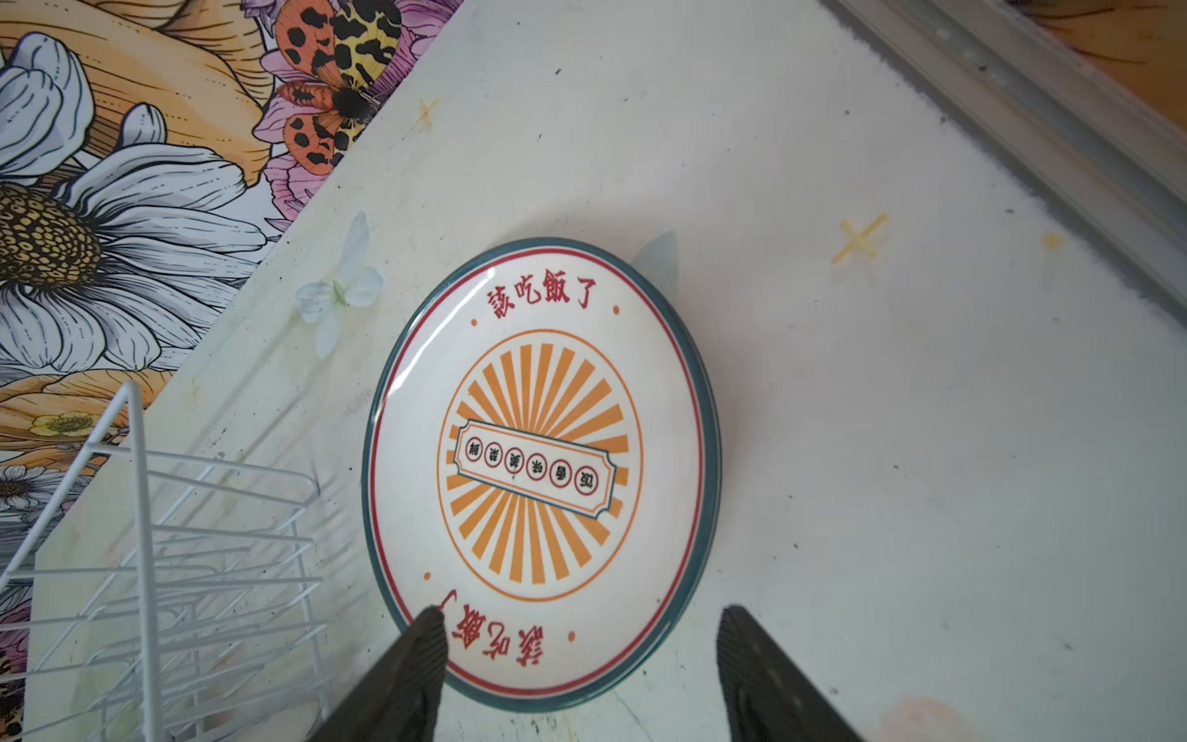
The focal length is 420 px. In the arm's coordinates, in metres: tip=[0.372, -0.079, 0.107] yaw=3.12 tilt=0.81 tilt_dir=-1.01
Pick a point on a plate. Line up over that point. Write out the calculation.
Plate: pixel (541, 457)
Spot straight below the gripper: (673, 568)
Error right in the picture ~ -0.068 m
Error up in the picture ~ 0.040 m
Picture right, in the arm's axes = (cos(yaw), sin(yaw)) = (cos(3.12), sin(3.12)) = (-1.000, 0.022)
Picture up, in the arm's axes = (-sin(yaw), cos(yaw)) = (-0.022, -1.000)
Move = error right * picture right + error up * picture up = -0.068 * (-1.000, 0.022) + 0.040 * (-0.022, -1.000) = (0.067, -0.041) m
New position = tip + move = (0.372, -0.079) + (0.067, -0.041) = (0.439, -0.120) m
Distance to move = sqrt(0.067**2 + (-0.041)**2) = 0.079 m
Already lined up (within 0.02 m)? 0.079 >= 0.02, so no
